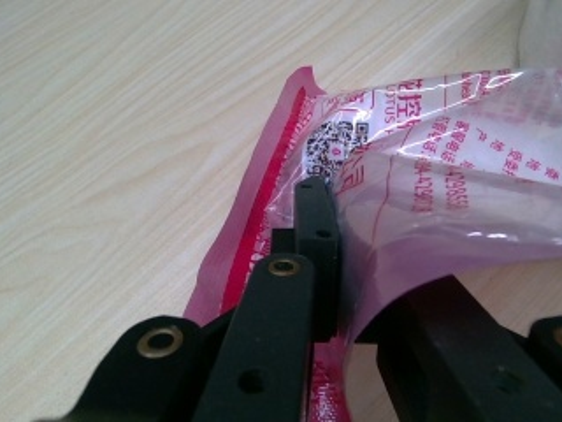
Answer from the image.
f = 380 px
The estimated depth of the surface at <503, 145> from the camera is 105 millimeters.
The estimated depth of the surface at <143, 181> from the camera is 189 millimeters.
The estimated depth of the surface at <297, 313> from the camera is 63 millimeters.
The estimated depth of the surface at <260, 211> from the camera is 153 millimeters.
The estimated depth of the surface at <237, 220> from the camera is 163 millimeters.
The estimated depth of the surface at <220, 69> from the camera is 220 millimeters.
